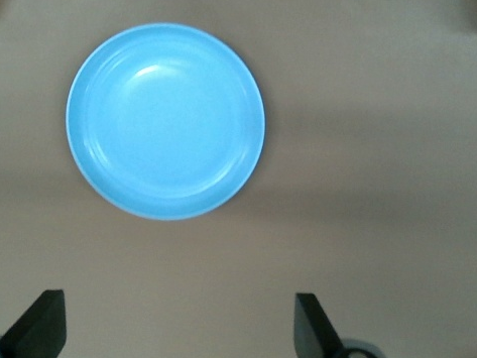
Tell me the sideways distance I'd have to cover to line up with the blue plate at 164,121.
left by 3.4 cm
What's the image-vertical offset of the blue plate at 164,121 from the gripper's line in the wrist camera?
up by 7.1 cm
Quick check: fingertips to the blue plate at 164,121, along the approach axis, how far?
25.9 cm
